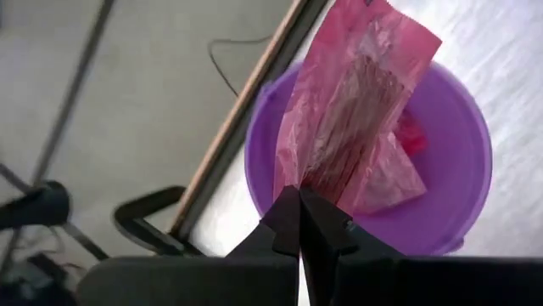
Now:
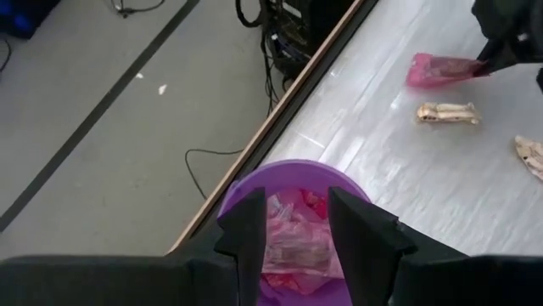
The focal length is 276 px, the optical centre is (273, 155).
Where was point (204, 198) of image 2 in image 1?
[236, 95]
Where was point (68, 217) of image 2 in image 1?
[111, 124]
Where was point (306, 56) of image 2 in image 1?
out of view
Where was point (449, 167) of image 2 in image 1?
out of view
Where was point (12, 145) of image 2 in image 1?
[38, 56]
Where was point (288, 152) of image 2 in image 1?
hidden
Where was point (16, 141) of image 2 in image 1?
[40, 51]
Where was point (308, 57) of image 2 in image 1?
out of view
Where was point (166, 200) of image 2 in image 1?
[198, 100]
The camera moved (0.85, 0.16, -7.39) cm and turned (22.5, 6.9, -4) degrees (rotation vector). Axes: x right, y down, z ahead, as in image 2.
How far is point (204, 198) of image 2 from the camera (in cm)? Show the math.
Match in image 1: (236, 95)
Lens distortion: small
Corrected for the turn = (236, 95) rotated by (-22.5, -6.9, 4) degrees = (202, 201)
Shift in y = 201 - 198 = 3 px, too small to triangulate
Depth ≈ 123.0 cm
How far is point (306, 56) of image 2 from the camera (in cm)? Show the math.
Match in image 1: out of view, so can't triangulate
Depth ≈ 100.6 cm
